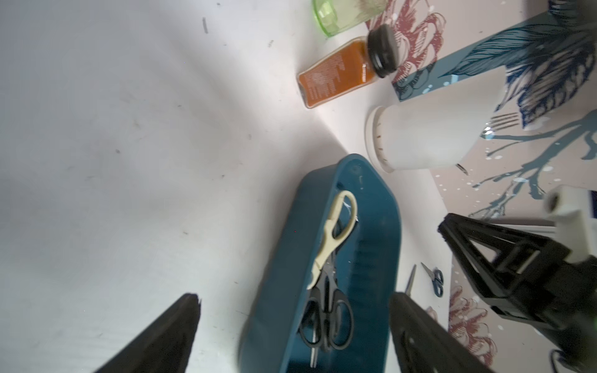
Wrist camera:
Prompt: Across and up/down, how far is the orange spice bottle at pixel (365, 60) from where the TCP is pointing (cm)?
Response: right: 6.9 centimeters / up: 9.6 centimeters

Prompt: Which way should you move, and how far in each direction, so you point directly at the dark teal storage box at pixel (274, 350) (cm)?
Response: left: 1.5 centimeters / down: 8.0 centimeters

Prompt: How far away from the viewer does the dark teal storage box at pixel (274, 350) sit (cm)?
Response: 14.9 centimeters

Prompt: fingertips to the orange spice bottle at pixel (365, 60), forward component along the gripper's pointing direction only (cm)?
Response: 17.1 centimeters

